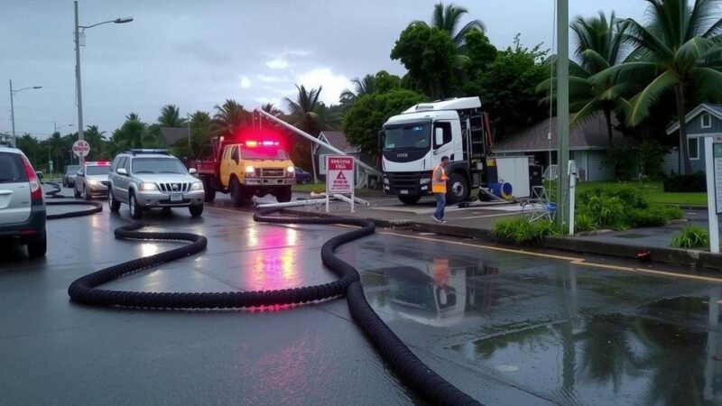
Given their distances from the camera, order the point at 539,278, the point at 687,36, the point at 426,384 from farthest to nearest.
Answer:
the point at 687,36 > the point at 539,278 > the point at 426,384

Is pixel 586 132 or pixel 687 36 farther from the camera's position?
pixel 586 132

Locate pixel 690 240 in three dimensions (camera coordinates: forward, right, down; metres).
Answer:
(9.52, 5.06, 0.57)

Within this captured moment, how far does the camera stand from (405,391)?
14.7 ft

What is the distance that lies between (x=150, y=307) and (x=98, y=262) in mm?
3723

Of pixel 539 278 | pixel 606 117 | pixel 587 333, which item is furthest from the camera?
pixel 606 117

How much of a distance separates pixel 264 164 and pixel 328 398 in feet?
57.7

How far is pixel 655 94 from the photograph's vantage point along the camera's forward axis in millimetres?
27156

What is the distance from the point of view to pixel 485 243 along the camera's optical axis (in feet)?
39.8

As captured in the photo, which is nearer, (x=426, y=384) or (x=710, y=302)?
(x=426, y=384)

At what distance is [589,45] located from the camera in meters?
35.4

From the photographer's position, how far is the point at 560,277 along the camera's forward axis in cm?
843

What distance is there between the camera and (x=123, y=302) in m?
6.93

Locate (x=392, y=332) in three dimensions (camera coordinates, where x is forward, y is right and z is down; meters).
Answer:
(5.52, 0.28, 1.15)

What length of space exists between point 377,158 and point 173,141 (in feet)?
166

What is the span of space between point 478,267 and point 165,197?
407 inches

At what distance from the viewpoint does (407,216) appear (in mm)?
16391

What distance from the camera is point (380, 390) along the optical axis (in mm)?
4504

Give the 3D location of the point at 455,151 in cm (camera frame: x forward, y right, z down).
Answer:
(1995, 303, -167)

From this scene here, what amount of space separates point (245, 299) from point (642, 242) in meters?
6.83

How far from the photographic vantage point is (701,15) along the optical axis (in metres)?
27.3

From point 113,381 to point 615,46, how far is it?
116 ft

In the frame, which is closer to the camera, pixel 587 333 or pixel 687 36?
pixel 587 333
